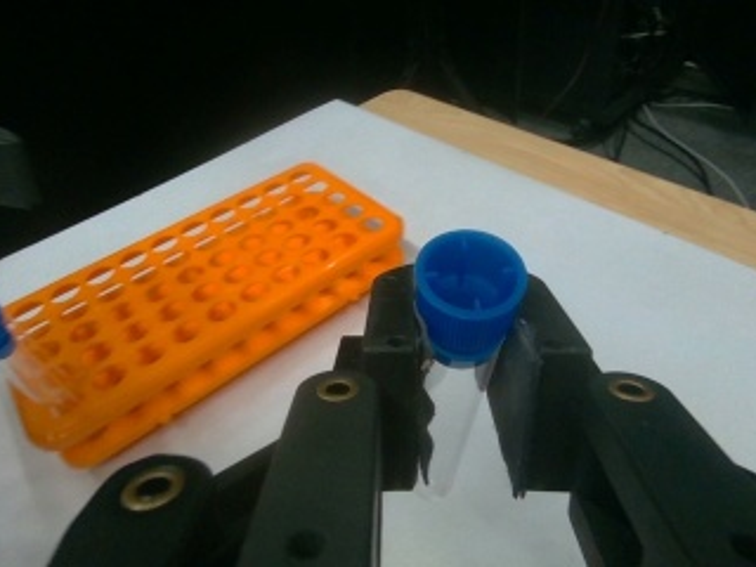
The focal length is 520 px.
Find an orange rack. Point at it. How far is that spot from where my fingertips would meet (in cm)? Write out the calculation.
Where the fingertips would meet: pixel (443, 312), depth: about 11.2 cm
Orange rack: pixel (197, 320), depth: about 29.8 cm
Ahead = object depth - fingertip depth = 29.8 - 11.2 = 18.6 cm
Right of the fingertips: about -12.9 cm
Down from the fingertips: about 1.5 cm
Distance = sqrt(ahead^2 + right^2 + down^2) = sqrt(18.6^2 + (-12.9)^2 + 1.5^2) = 22.7 cm
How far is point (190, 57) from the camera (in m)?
1.05
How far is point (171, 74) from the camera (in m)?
1.03
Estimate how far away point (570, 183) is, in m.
0.48
